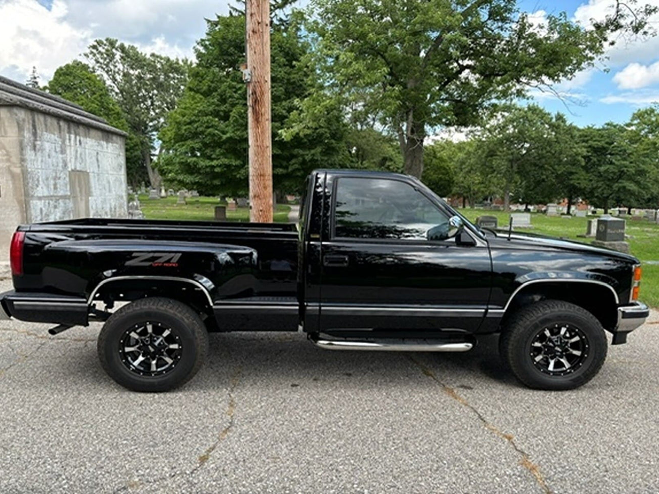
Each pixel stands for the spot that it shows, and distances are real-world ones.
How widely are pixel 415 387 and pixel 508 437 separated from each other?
38.2 inches

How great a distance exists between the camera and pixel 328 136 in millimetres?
17846

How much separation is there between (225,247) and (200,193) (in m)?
18.5

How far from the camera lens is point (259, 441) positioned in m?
3.00

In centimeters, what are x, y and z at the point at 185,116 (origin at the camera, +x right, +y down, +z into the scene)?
(-631, -573, 1925)

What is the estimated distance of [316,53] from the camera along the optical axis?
13.7 metres

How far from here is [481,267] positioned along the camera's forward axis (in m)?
3.77

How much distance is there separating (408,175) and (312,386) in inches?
81.7

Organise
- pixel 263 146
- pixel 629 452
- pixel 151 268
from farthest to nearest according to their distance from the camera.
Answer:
1. pixel 263 146
2. pixel 151 268
3. pixel 629 452

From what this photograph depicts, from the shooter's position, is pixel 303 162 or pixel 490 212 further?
pixel 490 212

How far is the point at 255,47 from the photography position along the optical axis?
6491 mm

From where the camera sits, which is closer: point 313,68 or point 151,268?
point 151,268

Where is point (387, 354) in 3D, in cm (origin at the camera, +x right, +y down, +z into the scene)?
(63, 116, 479)

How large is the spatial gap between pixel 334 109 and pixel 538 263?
37.9 feet

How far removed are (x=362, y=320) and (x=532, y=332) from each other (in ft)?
4.79

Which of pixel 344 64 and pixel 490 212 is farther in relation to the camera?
pixel 490 212

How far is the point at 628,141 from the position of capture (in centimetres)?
4755

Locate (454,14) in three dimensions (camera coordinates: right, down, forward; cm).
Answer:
(362, -673, 1288)

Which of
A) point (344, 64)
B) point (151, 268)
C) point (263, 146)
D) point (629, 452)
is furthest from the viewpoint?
point (344, 64)

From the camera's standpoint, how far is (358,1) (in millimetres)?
13583

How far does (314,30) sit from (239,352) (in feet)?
40.9

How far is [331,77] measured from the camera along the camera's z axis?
1394 cm

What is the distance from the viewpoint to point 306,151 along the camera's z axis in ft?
58.1
